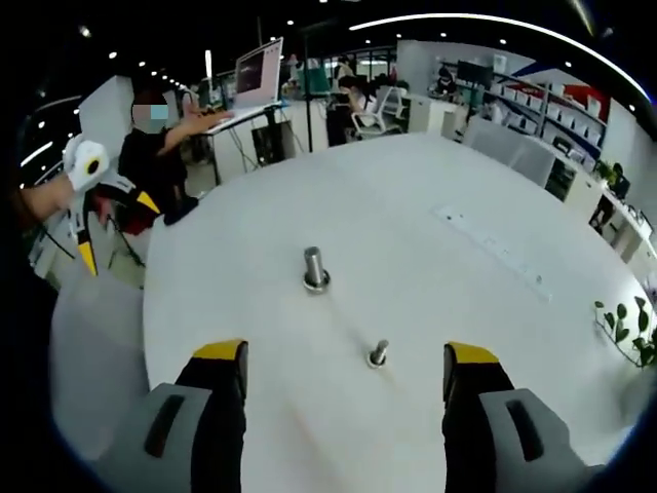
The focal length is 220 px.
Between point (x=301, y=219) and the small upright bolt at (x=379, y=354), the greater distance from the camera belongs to point (x=301, y=219).
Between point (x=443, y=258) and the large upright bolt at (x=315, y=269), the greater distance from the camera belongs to point (x=443, y=258).
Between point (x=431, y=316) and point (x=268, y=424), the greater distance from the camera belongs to point (x=431, y=316).
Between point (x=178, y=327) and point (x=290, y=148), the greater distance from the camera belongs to point (x=290, y=148).
